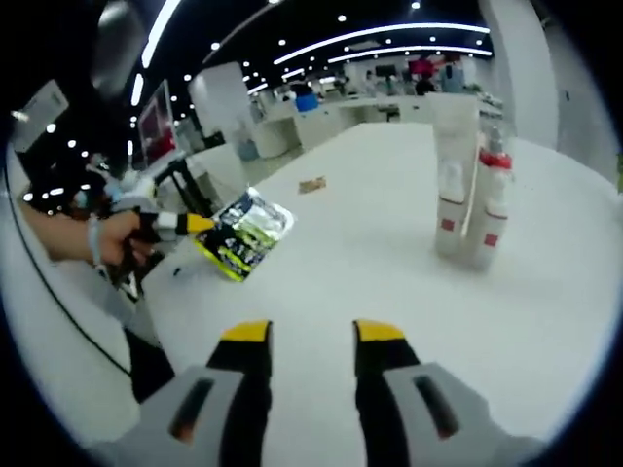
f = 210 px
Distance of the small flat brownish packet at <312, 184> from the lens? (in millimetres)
479 mm
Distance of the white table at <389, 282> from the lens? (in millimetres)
220 mm
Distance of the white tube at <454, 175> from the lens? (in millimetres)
157 mm
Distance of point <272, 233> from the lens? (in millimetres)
344 mm
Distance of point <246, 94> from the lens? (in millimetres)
3689 mm
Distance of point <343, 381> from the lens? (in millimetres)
146 mm
